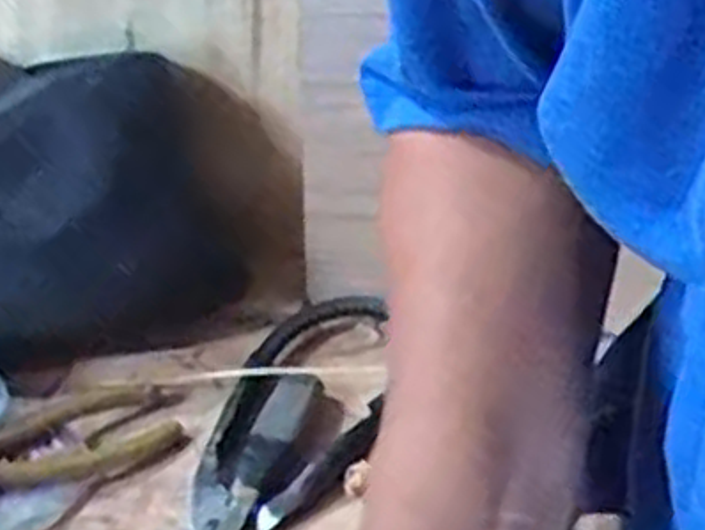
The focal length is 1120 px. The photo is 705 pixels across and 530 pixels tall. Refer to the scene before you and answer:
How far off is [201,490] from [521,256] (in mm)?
291

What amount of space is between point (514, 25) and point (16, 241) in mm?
398

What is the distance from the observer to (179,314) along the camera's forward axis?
29.69 inches

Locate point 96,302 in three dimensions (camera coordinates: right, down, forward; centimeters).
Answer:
(-16.1, 2.3, 70.0)

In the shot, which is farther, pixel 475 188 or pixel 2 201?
pixel 2 201

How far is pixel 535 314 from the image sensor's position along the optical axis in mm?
335

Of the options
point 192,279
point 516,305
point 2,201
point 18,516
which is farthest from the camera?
point 192,279

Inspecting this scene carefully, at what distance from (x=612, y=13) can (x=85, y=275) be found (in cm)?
48.7

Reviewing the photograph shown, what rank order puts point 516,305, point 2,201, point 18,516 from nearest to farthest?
point 516,305
point 18,516
point 2,201

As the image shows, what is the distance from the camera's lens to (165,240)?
728 millimetres

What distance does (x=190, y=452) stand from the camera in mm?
608

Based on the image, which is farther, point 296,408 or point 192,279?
point 192,279

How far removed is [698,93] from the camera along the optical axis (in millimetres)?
254

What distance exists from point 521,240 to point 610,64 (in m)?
0.091

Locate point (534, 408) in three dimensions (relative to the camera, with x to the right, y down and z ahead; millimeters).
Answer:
(51, 40, 317)

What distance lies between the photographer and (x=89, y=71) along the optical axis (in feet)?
2.102

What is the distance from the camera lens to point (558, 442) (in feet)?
1.040

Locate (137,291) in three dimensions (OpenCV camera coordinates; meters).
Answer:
(-0.139, 0.017, 0.721)

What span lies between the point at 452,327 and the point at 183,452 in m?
0.317

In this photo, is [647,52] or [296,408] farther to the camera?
[296,408]

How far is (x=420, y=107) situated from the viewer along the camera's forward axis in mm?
379

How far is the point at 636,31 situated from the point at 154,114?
0.478 m

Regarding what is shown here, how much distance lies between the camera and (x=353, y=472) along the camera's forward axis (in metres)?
0.578
